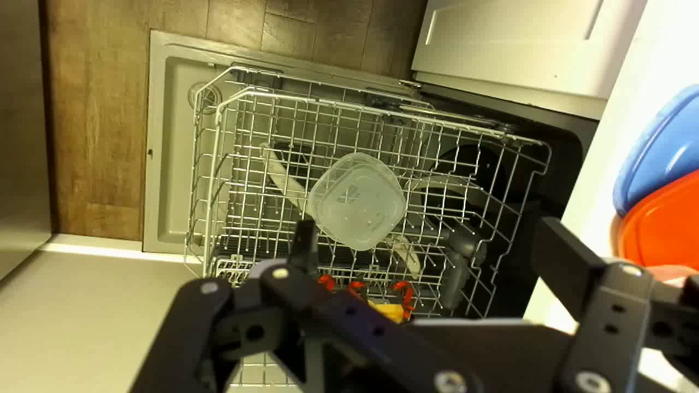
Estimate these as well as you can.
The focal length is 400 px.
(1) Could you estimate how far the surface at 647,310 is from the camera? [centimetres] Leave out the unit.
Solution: 9.3
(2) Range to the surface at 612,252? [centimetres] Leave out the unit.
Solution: 47.8
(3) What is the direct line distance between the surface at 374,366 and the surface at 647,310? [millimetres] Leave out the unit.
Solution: 67
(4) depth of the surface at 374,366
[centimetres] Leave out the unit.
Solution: 7.6
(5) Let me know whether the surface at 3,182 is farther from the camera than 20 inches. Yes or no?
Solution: Yes
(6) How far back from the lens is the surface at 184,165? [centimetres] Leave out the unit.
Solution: 103.4
